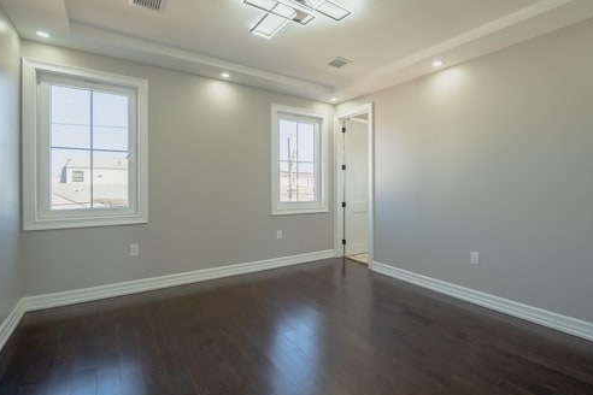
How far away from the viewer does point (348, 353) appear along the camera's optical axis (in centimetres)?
225

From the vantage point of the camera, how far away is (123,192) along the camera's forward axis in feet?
11.7

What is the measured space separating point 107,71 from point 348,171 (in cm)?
355

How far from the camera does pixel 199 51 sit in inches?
134

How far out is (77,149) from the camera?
3.31m

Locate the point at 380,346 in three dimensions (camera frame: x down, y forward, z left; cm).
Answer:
(113, 234, -65)

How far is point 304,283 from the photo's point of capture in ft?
12.4

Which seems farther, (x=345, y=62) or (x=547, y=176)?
(x=345, y=62)

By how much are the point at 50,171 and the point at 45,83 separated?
0.86 meters

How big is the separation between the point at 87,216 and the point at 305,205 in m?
2.77

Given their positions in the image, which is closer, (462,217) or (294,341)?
(294,341)

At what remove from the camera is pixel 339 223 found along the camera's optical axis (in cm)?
508

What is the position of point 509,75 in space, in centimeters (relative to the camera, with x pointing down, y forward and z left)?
(-119, 280, -207)

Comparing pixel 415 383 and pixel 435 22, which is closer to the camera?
pixel 415 383

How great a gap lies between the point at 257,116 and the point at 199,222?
5.35 ft

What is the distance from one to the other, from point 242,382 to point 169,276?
213 centimetres

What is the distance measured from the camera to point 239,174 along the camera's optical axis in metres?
4.18

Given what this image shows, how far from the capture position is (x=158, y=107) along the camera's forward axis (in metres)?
3.60

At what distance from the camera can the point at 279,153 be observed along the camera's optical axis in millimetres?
4527

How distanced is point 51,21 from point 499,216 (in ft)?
14.5

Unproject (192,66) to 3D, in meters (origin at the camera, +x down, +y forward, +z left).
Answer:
(-1.51, 3.56, 1.19)

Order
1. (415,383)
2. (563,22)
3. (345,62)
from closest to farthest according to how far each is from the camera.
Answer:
(415,383) < (563,22) < (345,62)

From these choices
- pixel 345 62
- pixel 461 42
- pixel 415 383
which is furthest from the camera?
pixel 345 62
